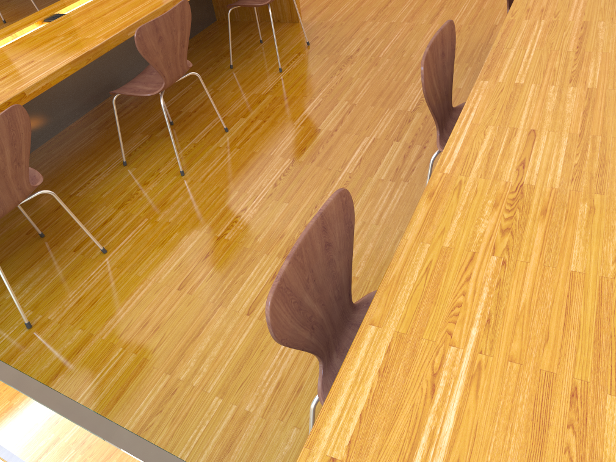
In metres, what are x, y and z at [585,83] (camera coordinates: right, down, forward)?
(0.79, -0.42, 1.54)

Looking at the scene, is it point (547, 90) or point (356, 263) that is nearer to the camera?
point (547, 90)

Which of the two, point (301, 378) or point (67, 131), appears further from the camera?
point (67, 131)

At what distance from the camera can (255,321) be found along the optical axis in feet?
6.00

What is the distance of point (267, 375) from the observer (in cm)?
166

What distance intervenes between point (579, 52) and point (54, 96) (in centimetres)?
265

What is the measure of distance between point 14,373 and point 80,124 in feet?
8.72

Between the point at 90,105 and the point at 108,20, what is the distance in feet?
2.67

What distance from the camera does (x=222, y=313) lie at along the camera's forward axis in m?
1.88

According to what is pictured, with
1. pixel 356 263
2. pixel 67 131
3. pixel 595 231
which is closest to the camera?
pixel 595 231

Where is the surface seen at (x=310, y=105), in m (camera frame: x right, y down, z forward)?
(0.01, -0.69, 2.95)

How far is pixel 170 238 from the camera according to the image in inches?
87.8

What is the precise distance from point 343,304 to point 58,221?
1722 mm

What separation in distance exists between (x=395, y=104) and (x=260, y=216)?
1055 millimetres

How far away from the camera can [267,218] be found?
2249 millimetres

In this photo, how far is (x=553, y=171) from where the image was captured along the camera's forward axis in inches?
49.2

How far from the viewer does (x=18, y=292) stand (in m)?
2.10

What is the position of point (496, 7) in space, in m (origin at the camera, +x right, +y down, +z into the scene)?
(1.28, -1.51, 3.66)

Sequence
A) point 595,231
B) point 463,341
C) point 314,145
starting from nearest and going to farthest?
point 463,341
point 595,231
point 314,145

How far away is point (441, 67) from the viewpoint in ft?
5.84

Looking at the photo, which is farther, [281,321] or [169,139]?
[169,139]

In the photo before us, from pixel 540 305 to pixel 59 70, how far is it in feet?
6.70

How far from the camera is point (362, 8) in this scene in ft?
13.1
